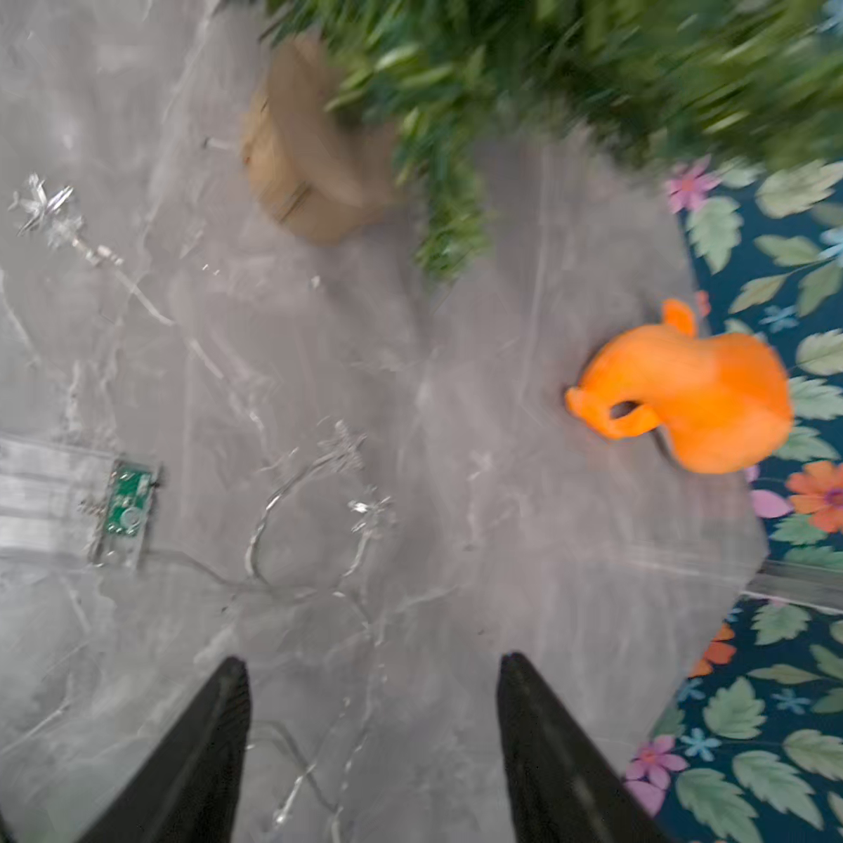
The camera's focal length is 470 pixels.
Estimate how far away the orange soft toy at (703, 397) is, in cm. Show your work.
True size ≈ 16.8 cm
Endpoints: (601, 349), (786, 437)
Apparent size = √((786 − 601)² + (437 − 349)²) = 205 px
Distance = focal length × true size / apparent size = 470 × 16.8 / 205 = 38.5 cm
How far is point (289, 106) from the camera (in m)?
0.238
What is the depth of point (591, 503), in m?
0.408
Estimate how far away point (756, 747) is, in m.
0.470
